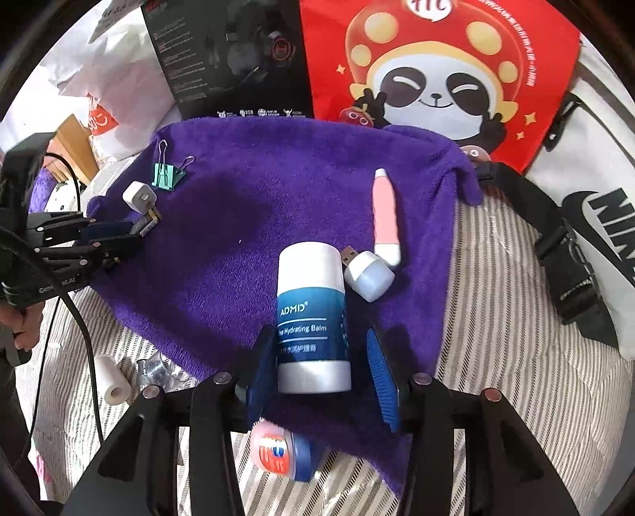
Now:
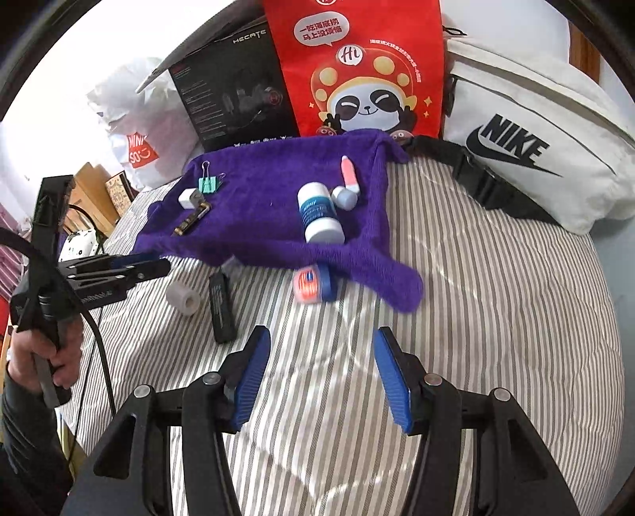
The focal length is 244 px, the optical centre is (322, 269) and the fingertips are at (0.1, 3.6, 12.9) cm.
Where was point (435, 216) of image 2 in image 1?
[504, 329]
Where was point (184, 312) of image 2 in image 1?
[109, 402]
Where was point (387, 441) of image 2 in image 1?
out of view
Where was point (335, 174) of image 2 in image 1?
[360, 200]
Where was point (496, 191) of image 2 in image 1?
[582, 298]
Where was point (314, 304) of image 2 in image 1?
[280, 475]
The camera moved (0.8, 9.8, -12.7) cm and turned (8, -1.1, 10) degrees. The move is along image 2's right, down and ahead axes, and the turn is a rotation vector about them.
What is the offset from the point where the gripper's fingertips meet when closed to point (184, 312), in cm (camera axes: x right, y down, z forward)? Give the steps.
Same point in image 1: (109, 402)
Lens distortion: too large to triangulate
Estimated depth ~ 22.6 cm
Right of the camera ~ -14.7 cm
Down from the camera ~ 4.5 cm
From the fingertips = (right, down, depth) - fingertips = (-14.7, 4.5, 22.6) - (0.1, 3.6, 12.9) = (-14.8, 0.9, 9.7) cm
Between the fingers? no
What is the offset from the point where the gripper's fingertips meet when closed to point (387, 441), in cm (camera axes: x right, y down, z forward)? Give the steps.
Same point in image 1: out of view, so can't triangulate
Estimated depth ~ 14.3 cm
Right of the camera ~ 4.7 cm
Down from the camera ~ 12.6 cm
From the fingertips = (right, down, depth) - fingertips = (4.7, 12.6, 14.3) - (0.1, 3.6, 12.9) = (4.6, 9.0, 1.4) cm
Between the fingers? no
